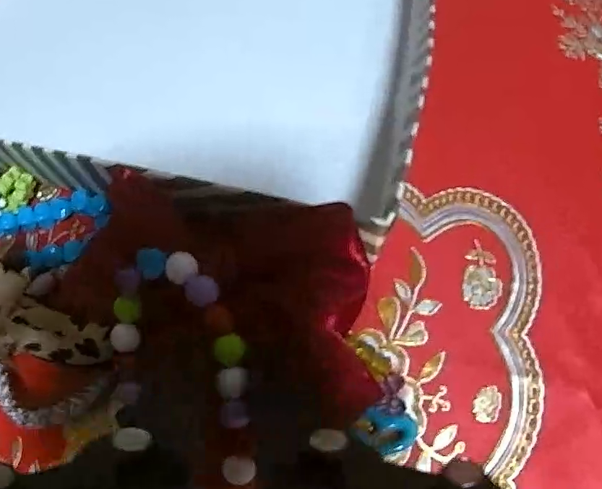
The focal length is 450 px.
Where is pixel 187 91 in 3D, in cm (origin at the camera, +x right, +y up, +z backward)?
(-5.0, 7.1, -19.0)

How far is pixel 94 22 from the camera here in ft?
0.717

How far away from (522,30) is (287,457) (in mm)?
257

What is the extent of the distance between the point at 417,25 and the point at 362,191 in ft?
0.293

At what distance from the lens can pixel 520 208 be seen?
0.550 ft

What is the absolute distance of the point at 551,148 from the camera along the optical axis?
181 mm

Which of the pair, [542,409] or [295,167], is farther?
[295,167]

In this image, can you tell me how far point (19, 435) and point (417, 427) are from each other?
139 mm

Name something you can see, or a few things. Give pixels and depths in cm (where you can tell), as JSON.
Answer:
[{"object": "tray", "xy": [413, 71]}, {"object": "dark red pouch", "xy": [282, 267], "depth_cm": 12.3}, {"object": "pom-pom bracelet", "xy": [183, 267]}, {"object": "small blue ring", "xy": [384, 430]}]

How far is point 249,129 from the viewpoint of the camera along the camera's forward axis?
0.180 m

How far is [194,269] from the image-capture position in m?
0.121

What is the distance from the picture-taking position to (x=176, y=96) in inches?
7.43

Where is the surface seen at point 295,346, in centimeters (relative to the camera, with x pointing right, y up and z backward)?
(-0.1, -2.7, -11.5)

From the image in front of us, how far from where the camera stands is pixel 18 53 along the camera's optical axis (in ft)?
0.692

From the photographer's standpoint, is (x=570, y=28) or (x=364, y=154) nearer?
(x=364, y=154)

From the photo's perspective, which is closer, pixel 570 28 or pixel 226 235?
pixel 226 235

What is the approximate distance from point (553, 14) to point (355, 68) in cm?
16.5

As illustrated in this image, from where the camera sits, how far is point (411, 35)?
0.195m
